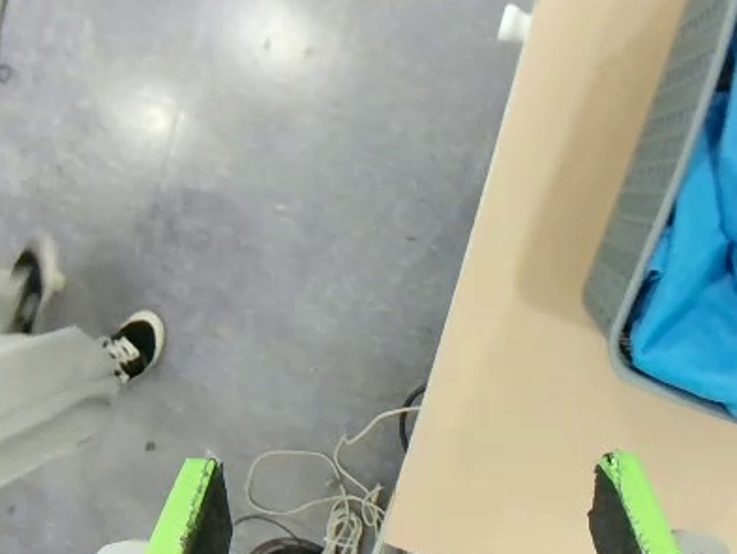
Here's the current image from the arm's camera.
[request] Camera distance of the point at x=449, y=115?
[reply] Somewhere near 1275 mm.
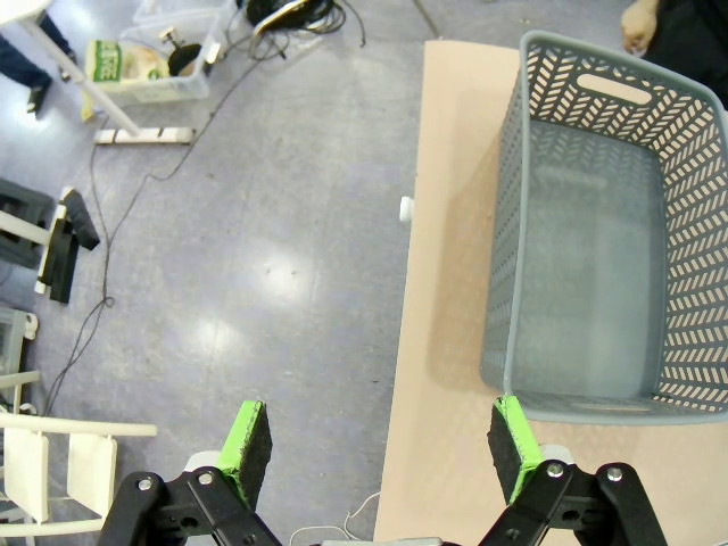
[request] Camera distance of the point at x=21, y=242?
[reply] Somewhere near 1294 mm.
